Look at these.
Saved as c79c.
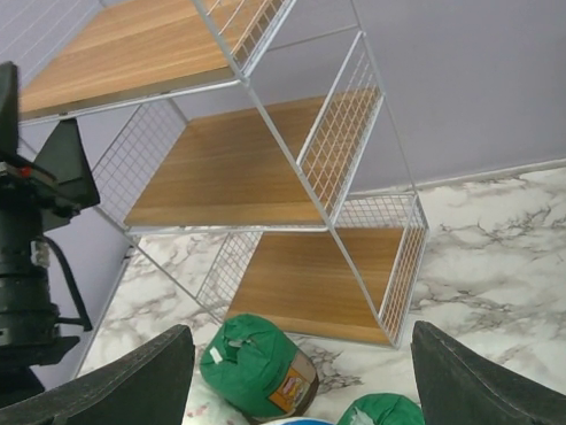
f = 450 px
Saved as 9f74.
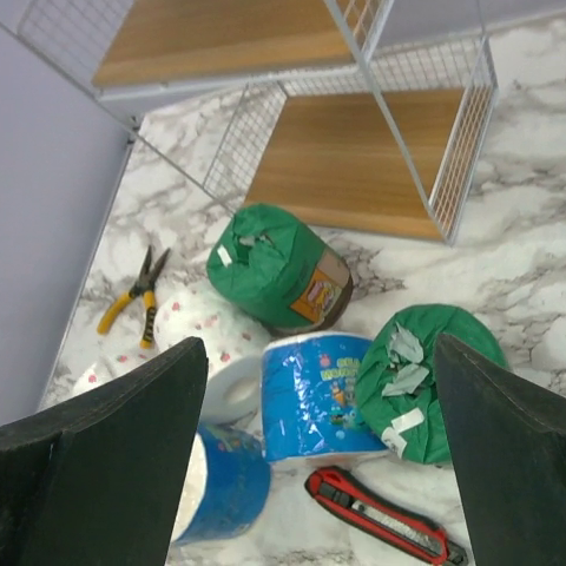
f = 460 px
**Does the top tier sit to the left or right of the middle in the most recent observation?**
Left.

